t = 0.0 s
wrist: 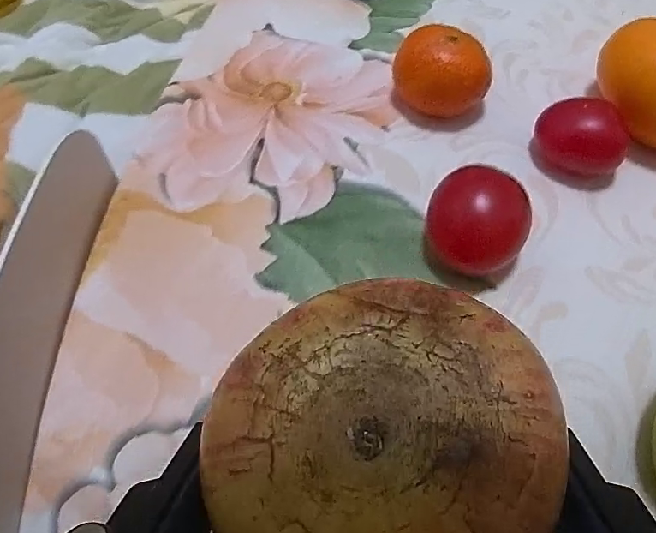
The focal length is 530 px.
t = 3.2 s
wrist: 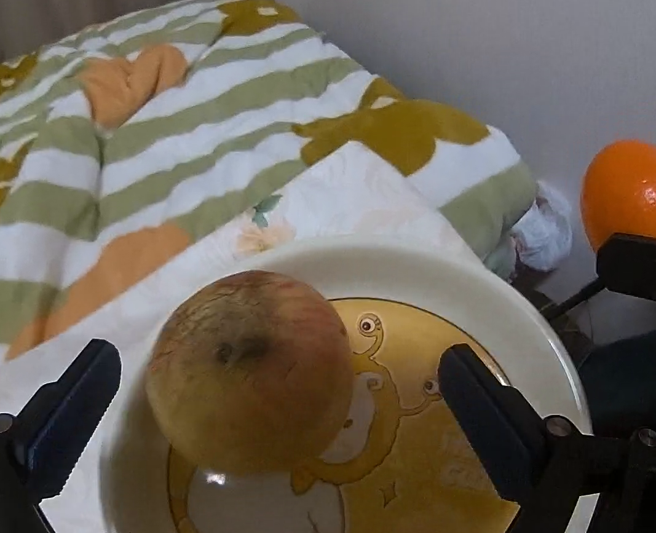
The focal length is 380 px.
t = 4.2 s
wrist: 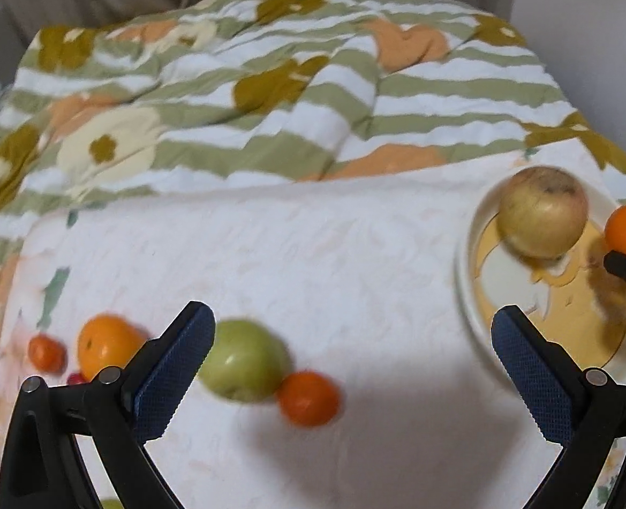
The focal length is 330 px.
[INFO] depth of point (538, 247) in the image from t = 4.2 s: 19.0cm.
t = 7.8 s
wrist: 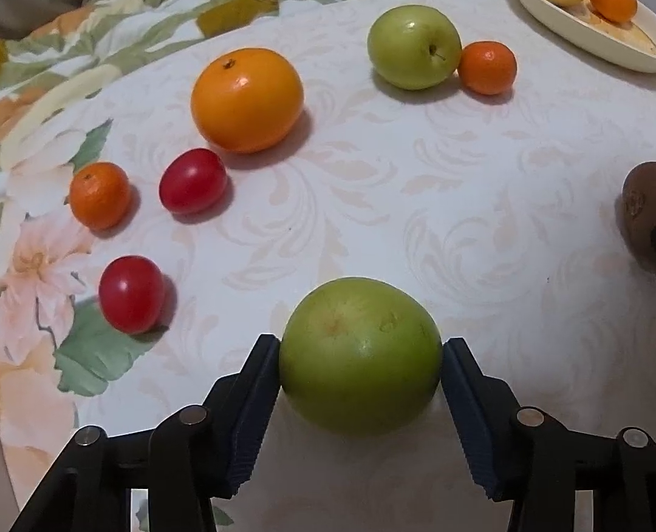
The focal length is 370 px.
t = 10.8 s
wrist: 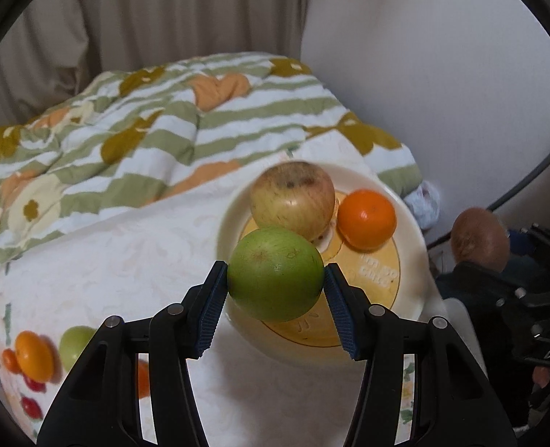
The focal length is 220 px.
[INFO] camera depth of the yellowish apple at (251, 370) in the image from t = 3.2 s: 10.3cm.
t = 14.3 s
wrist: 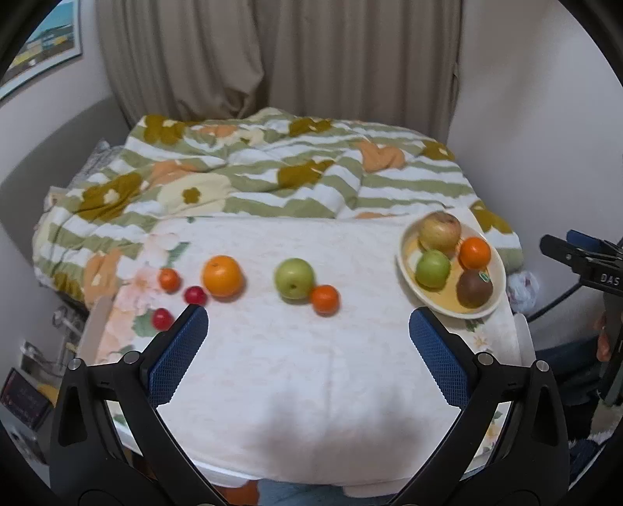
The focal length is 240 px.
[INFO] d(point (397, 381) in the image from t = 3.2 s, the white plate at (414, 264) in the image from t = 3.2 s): 5.3cm.
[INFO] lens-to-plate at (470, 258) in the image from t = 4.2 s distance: 21.1cm.
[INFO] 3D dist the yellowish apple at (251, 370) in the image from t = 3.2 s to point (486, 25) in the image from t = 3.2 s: 68.0cm.
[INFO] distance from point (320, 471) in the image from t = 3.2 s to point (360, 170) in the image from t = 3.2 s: 16.7cm.
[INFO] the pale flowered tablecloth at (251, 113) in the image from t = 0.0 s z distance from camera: 19.3cm.
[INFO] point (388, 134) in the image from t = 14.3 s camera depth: 110.3cm.
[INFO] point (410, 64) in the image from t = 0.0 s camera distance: 17.5cm.
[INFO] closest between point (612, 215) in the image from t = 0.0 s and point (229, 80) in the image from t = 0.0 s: Point (612, 215) in the image from t = 0.0 s.
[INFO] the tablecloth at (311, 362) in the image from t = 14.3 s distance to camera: 26.0cm.
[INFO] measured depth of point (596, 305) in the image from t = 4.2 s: 19.6cm.
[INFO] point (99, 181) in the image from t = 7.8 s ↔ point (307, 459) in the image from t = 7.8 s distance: 16.0cm.
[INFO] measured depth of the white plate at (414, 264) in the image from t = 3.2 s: 17.1cm.
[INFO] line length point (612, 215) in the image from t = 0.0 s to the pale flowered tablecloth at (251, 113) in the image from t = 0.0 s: 13.8cm.
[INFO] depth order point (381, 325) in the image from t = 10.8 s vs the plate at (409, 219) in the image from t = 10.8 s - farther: The plate at (409, 219) in the image from t = 10.8 s.
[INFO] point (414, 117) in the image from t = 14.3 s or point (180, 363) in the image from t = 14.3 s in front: Point (180, 363) in the image from t = 14.3 s.
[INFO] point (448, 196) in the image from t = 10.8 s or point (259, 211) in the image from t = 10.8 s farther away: Point (448, 196) in the image from t = 10.8 s.
